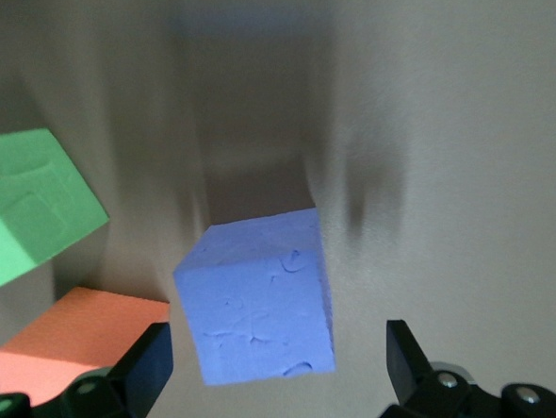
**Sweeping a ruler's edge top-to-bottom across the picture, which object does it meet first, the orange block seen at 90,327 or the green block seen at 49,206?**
the green block

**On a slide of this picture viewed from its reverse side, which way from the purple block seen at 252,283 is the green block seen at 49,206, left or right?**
right

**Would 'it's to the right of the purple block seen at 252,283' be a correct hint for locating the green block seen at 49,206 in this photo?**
no

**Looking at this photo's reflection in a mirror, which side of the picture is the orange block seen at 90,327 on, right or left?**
right

